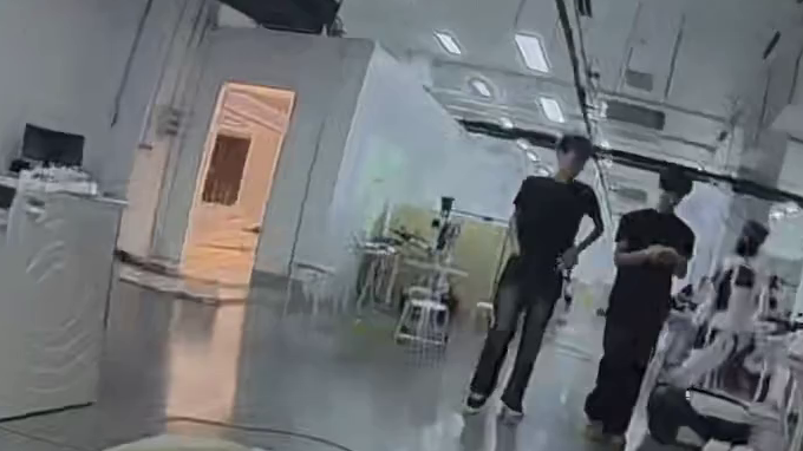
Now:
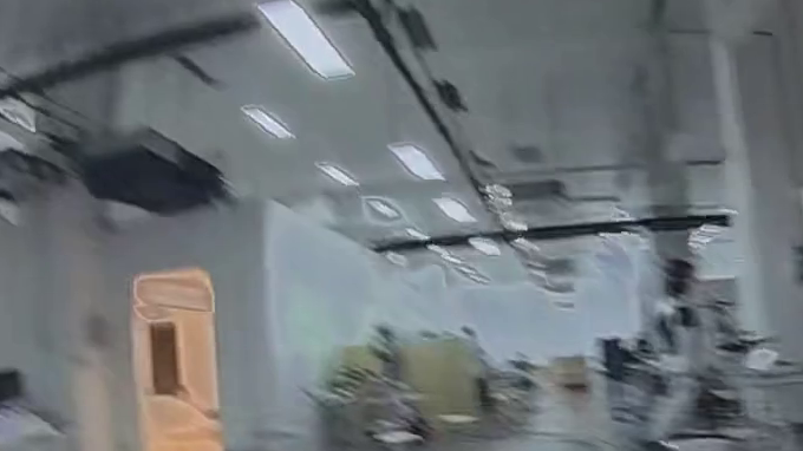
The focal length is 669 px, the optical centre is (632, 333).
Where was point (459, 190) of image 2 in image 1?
[563, 92]
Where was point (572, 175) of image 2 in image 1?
[675, 113]
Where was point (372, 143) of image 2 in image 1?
[493, 22]
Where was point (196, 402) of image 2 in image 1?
[243, 216]
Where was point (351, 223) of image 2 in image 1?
[447, 92]
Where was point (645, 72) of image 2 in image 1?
[778, 37]
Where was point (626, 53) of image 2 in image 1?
[766, 13]
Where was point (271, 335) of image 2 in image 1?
[338, 173]
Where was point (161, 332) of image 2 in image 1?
[231, 141]
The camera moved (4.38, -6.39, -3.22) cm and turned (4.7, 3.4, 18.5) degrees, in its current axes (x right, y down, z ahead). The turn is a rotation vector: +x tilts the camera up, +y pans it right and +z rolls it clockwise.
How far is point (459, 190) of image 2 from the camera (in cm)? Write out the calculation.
Same point in image 1: (563, 92)
Lens distortion: too large to triangulate
Depth by eye ~ 779.1 cm
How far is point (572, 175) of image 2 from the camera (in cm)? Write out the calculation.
Same point in image 1: (675, 113)
Lens distortion: too large to triangulate
Depth by eye ~ 833.1 cm
